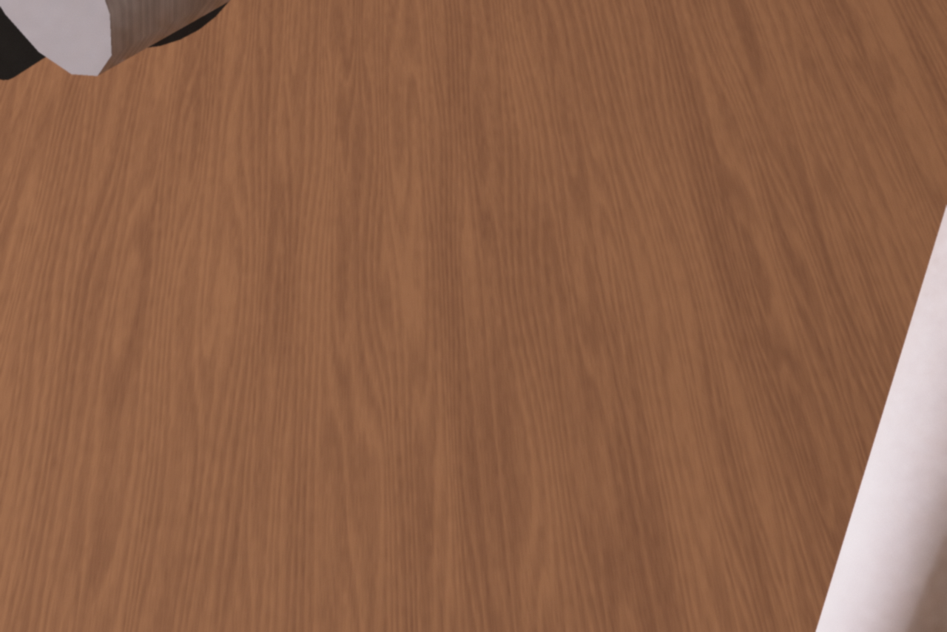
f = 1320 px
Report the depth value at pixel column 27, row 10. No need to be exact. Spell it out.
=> Thirty centimetres.
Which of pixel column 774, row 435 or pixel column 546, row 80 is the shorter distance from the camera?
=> Pixel column 774, row 435.
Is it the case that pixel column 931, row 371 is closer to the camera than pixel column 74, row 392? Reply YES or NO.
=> YES.
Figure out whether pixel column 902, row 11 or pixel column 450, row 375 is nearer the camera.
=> Pixel column 450, row 375.
